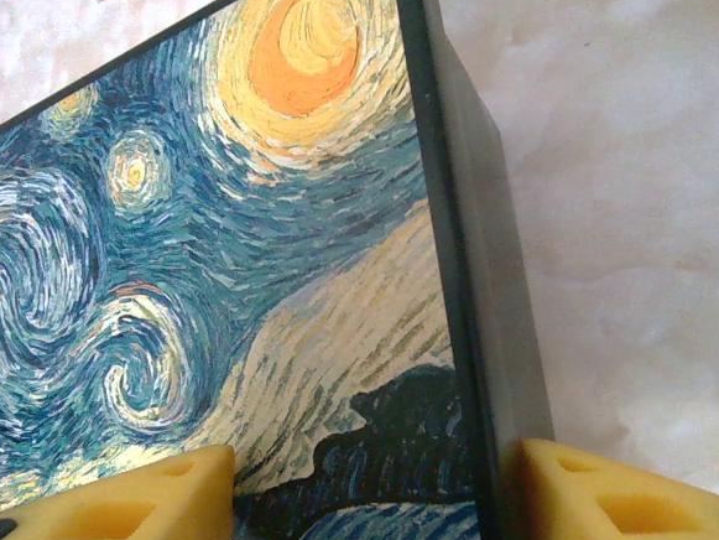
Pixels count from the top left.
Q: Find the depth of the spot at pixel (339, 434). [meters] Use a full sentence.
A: From where the picture was taken, the spot at pixel (339, 434) is about 0.081 meters away.
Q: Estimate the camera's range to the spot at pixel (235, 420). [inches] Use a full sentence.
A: In this image, the depth of the spot at pixel (235, 420) is roughly 3.6 inches.
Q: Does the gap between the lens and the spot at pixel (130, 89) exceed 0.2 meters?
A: No.
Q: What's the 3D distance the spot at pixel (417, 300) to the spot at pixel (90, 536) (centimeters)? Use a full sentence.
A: Taking depth into account, the spot at pixel (417, 300) and the spot at pixel (90, 536) are 5.9 centimeters apart.
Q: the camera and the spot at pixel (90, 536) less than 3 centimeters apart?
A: No.
